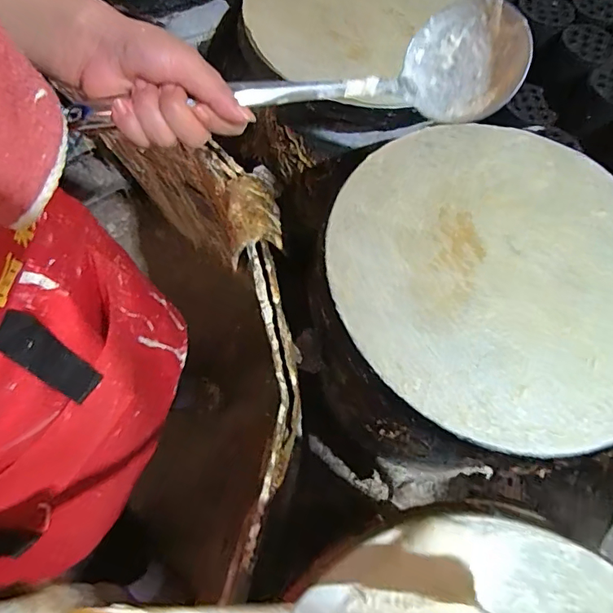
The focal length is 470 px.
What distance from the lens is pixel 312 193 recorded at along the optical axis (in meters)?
0.81

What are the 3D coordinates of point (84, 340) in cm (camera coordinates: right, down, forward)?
(-20.6, 2.7, 45.4)

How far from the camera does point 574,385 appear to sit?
1.525ft

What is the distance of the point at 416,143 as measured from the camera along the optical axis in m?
0.57

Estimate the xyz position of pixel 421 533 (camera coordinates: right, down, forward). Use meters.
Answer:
(0.090, 0.172, 0.406)

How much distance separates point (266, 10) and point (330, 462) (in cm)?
105.1

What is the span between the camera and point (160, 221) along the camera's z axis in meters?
1.41

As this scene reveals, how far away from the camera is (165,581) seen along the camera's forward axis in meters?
1.15

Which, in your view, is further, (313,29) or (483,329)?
(313,29)

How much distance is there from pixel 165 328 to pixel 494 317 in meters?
0.51

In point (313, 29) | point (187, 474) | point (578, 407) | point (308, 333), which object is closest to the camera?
point (578, 407)

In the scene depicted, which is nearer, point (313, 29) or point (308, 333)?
point (313, 29)

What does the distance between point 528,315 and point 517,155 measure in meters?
0.21

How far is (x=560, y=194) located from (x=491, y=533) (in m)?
0.36

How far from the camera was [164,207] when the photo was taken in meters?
1.31

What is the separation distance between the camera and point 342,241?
1.676 feet

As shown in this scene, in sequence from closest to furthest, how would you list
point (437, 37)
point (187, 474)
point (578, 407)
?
point (437, 37)
point (578, 407)
point (187, 474)

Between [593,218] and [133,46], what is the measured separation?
19.99 inches

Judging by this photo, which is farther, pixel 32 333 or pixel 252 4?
pixel 252 4

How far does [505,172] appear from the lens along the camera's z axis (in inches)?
21.41

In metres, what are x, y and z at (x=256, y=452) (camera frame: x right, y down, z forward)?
(-0.132, 0.367, 1.336)

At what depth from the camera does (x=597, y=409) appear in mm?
462

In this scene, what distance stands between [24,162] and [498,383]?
0.42m
